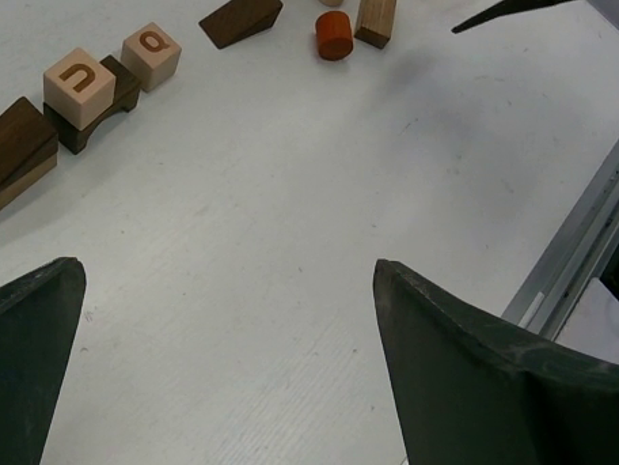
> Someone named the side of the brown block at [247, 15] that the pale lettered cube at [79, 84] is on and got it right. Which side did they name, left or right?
left
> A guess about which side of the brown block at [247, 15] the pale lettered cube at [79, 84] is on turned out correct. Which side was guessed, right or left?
left
